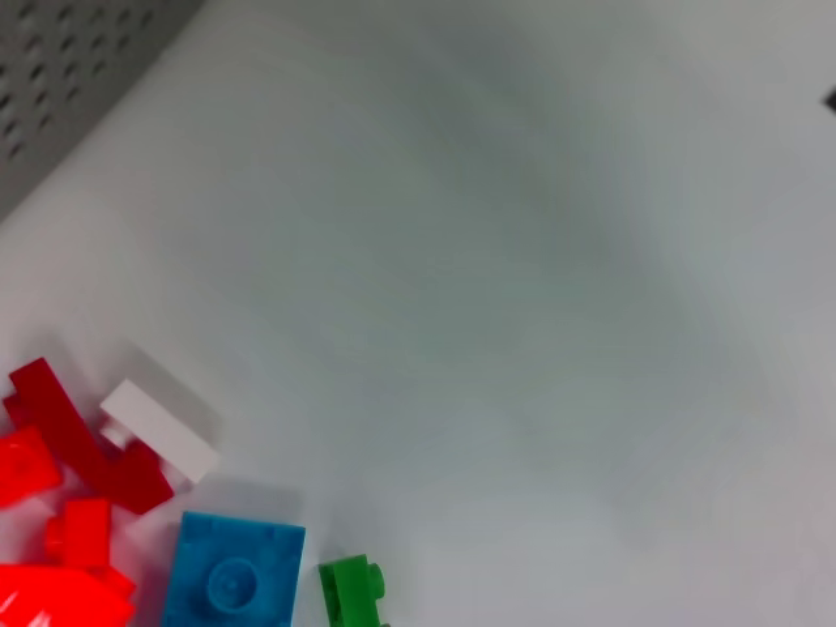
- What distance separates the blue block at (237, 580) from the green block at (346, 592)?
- Approx. 2.8 centimeters.
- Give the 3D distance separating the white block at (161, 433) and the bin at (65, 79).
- Approx. 8.8 centimeters.
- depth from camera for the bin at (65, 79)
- Approx. 18.8 centimeters.
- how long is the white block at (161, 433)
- Approx. 3.1 centimeters.
